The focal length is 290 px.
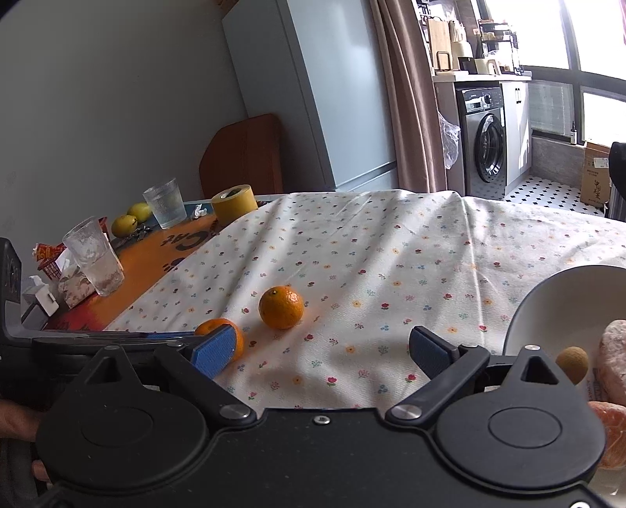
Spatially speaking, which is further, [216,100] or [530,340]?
[216,100]

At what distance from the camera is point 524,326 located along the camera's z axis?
153mm

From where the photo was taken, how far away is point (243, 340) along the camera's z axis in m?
0.25

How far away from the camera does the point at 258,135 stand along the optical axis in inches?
40.61

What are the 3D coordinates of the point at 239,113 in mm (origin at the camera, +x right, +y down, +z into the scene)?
(-379, -670, 1202)

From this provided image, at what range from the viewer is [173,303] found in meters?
0.33

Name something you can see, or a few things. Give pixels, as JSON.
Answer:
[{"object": "small brown round fruit", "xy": [573, 360]}]

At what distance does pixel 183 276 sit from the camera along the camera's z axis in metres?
0.37

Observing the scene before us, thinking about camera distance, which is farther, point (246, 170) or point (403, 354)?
point (246, 170)

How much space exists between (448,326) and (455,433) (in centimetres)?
18.1

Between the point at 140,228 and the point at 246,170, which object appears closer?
the point at 140,228

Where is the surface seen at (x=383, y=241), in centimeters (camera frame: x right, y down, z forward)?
(6.9, -1.8, 31.9)

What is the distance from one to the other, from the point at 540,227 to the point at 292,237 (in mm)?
331

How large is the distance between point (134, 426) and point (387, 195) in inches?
17.65

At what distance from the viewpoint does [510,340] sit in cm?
14.3

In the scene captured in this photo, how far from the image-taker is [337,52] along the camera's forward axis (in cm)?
80.8

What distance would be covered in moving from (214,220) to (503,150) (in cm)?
186.1

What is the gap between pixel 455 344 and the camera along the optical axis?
19.3 centimetres
